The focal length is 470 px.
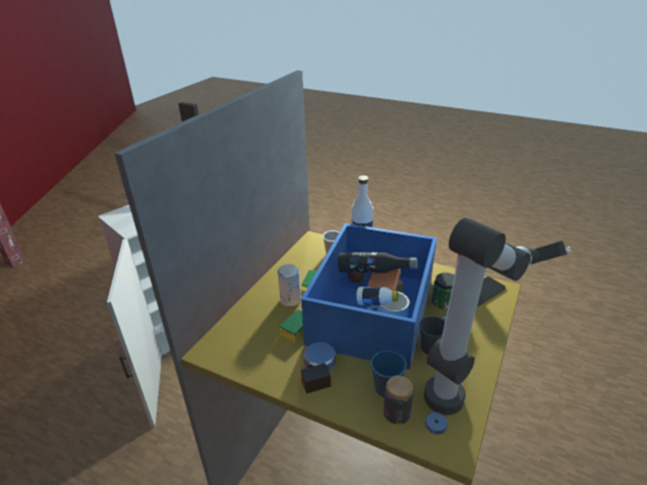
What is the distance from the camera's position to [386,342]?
4.006ft

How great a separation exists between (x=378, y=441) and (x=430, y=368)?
0.860ft

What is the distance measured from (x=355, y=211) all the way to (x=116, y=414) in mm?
1417

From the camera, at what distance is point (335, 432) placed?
1.980m

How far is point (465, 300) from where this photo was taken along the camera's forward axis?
0.967 metres

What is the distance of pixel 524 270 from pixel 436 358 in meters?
0.300

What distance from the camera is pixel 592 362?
2.258 meters

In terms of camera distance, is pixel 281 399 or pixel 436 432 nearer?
pixel 436 432

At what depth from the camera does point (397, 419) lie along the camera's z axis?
1094 mm

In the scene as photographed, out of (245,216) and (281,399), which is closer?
(281,399)

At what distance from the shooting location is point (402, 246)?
151.4 centimetres

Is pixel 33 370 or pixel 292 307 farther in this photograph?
pixel 33 370

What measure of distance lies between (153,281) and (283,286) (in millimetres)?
403

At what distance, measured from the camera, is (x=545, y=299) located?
265.0 cm

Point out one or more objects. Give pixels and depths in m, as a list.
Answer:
- jar (442, 290): 1.400 m
- sponge (292, 326): 1.345 m
- can (319, 355): 1.253 m

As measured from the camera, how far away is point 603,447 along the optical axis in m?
1.887

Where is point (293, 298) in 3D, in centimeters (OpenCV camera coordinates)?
(-9.0, 17.2, 145.2)

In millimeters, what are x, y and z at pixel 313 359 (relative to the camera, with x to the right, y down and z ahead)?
(-24, 307, 1242)
